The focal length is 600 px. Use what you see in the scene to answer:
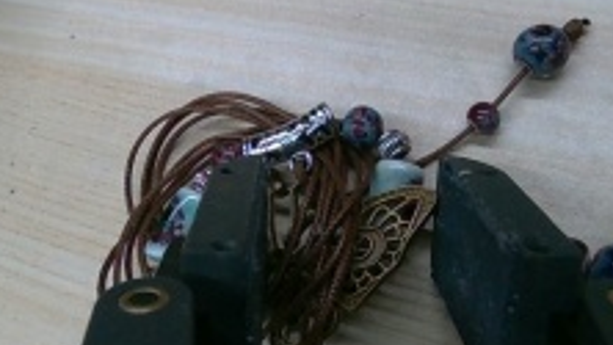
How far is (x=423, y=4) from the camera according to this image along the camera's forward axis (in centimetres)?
12.9

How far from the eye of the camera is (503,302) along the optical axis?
0.229 feet

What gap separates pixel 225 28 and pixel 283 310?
0.070m

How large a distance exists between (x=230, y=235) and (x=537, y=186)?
0.063 m

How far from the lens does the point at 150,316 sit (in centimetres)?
6.4

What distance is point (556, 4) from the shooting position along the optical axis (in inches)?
4.74

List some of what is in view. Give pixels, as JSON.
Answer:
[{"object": "beaded cord necklace", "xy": [296, 197]}]

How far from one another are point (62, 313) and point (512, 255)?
0.101m

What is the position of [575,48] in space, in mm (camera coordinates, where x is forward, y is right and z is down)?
(116, 52, -24)

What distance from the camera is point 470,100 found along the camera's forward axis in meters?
0.119

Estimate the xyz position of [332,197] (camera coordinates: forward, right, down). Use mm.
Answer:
(114, 5, 5)

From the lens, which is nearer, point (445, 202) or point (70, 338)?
point (445, 202)

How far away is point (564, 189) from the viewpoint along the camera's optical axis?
0.354 feet

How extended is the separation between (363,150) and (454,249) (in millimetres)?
38

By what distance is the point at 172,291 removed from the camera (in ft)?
0.221

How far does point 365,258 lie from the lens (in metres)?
0.111

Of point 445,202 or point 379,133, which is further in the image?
point 379,133
